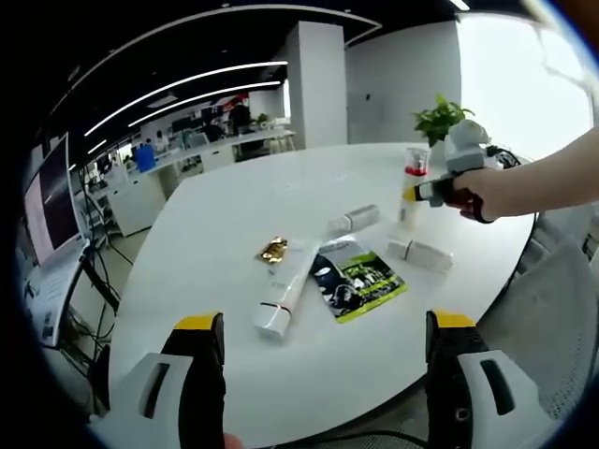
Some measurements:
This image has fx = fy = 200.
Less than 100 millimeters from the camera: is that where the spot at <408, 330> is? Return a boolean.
False
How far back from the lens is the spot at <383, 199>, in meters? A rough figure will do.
0.52 meters
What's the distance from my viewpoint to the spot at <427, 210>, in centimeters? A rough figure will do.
46 centimeters
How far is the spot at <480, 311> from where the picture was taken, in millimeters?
206 millimeters
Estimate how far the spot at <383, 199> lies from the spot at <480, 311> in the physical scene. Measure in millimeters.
382 millimeters
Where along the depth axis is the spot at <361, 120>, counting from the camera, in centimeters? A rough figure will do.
304 centimeters
